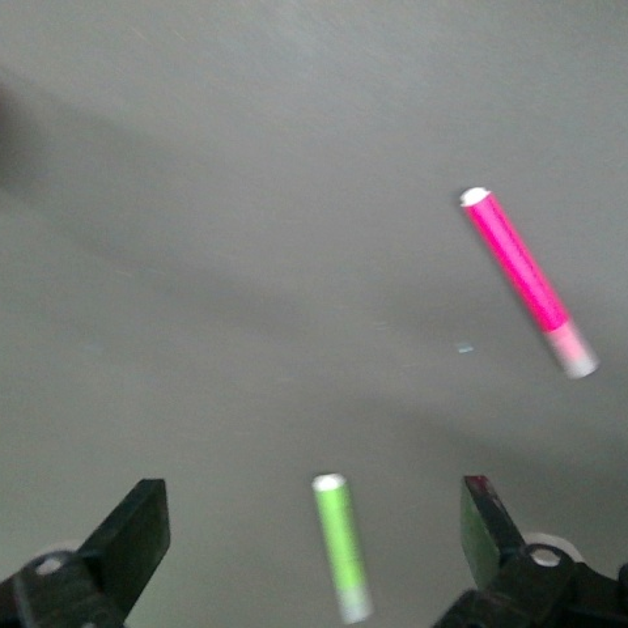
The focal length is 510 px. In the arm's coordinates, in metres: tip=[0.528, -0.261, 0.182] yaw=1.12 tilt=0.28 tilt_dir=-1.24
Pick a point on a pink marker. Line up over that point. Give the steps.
Pink marker: pixel (572, 349)
Going straight down, the gripper lands at: (388, 334)
Error right in the picture ≈ 0.116 m
Error up in the picture ≈ -0.003 m
Picture right, in the arm's axes = (cos(yaw), sin(yaw)) = (cos(1.12), sin(1.12)) = (0.436, 0.900)
Picture up, in the arm's axes = (-sin(yaw), cos(yaw)) = (-0.900, 0.436)
Move = error right * picture right + error up * picture up = 0.116 * (0.436, 0.900) + (-0.003) * (-0.900, 0.436) = (0.053, 0.103) m
New position = tip + move = (0.528, -0.261) + (0.053, 0.103) = (0.581, -0.158) m
Distance to move = sqrt(0.053^2 + 0.103^2) = 0.116 m
Already lined up (within 0.02 m)? 0.116 >= 0.02, so no
